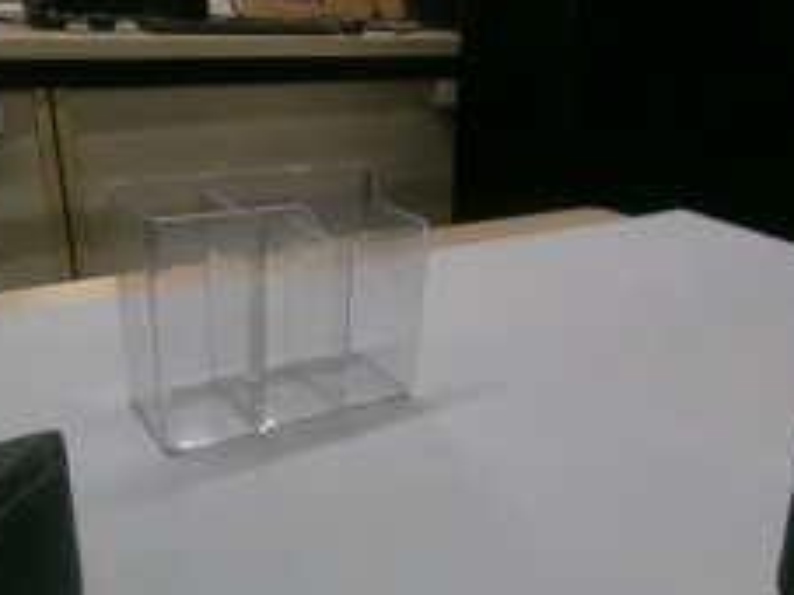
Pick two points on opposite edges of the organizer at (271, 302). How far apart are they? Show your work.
True span: about 11.4 cm
Edge pixels: (263, 174), (287, 425)
Apparent span = sqrt((287 - 263)^2 + (425 - 174)^2) = 252 px
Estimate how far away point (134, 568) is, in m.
0.26
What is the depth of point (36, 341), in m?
0.41
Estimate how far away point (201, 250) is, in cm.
28.2
